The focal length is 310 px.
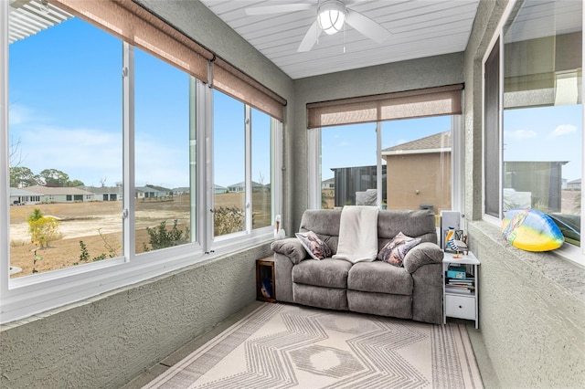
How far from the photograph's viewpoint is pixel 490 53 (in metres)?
2.58

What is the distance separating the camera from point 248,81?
10.6 ft

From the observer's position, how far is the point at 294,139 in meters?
4.34

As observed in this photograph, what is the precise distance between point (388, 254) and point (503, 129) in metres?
1.52

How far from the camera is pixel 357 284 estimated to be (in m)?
2.80

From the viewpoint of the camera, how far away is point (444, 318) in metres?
2.69

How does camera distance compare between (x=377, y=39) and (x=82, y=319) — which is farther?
(x=377, y=39)

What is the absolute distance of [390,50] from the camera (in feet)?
11.3

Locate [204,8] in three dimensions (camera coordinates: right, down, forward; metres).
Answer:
(-0.75, -1.58, 2.60)

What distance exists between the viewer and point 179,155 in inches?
98.3

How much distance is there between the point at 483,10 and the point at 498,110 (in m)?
0.85

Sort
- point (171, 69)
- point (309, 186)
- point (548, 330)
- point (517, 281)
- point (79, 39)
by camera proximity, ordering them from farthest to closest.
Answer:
point (309, 186)
point (171, 69)
point (79, 39)
point (517, 281)
point (548, 330)

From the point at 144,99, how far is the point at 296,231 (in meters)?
2.73

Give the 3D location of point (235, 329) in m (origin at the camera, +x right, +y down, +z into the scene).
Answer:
(-0.49, 1.16, 2.63)

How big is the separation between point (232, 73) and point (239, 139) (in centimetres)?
67

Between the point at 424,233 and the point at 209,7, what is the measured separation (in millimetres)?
2992

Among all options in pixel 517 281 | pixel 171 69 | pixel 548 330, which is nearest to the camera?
pixel 548 330

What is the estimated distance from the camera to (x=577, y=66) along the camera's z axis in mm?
1167

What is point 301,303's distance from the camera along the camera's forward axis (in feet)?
10.1

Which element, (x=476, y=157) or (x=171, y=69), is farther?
(x=476, y=157)

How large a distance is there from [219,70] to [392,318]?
2789mm

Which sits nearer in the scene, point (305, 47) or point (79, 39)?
point (79, 39)

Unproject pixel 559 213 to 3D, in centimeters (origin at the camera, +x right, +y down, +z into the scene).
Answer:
(114, 8, 130)
